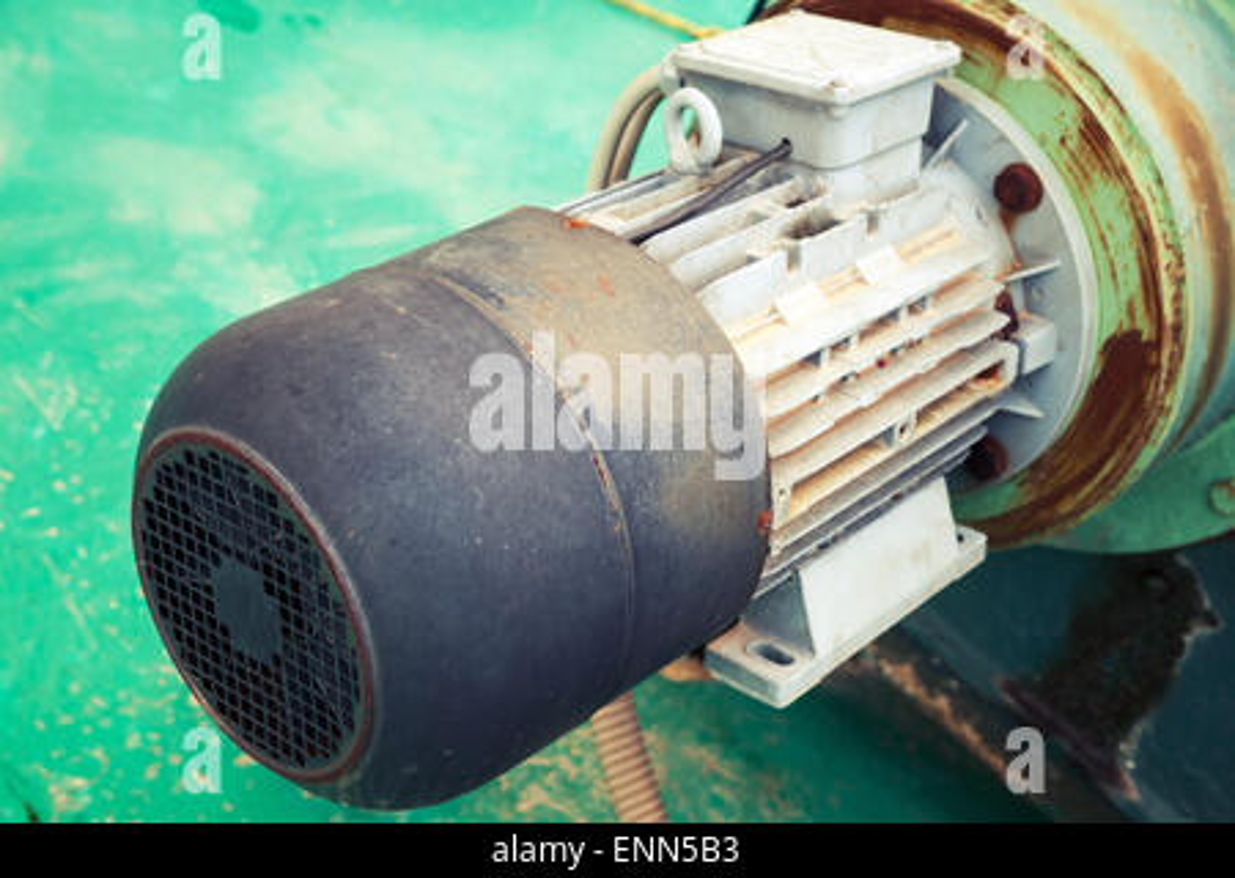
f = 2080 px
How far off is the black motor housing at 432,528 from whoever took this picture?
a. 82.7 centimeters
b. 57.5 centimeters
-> a
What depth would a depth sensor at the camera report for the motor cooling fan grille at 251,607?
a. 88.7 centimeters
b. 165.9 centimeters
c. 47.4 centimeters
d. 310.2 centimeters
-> a
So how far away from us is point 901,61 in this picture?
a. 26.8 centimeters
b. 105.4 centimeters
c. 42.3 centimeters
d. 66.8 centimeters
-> b
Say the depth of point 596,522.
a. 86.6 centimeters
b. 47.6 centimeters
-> a
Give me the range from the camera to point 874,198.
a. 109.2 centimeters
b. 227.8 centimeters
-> a
